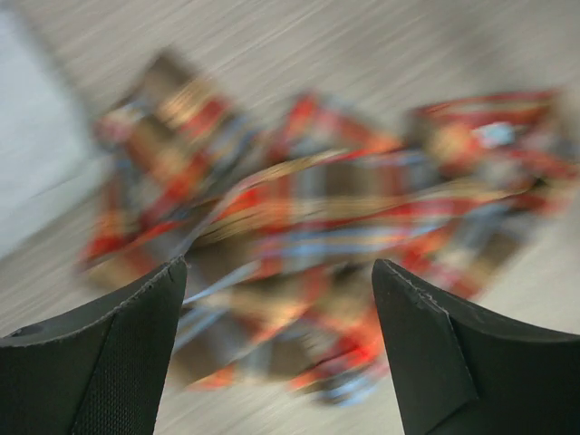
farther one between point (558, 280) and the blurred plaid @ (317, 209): point (558, 280)
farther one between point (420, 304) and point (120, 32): point (120, 32)
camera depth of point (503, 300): 0.40 metres
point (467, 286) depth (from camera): 0.36 metres
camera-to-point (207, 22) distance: 0.36 metres
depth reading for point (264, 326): 0.32 metres
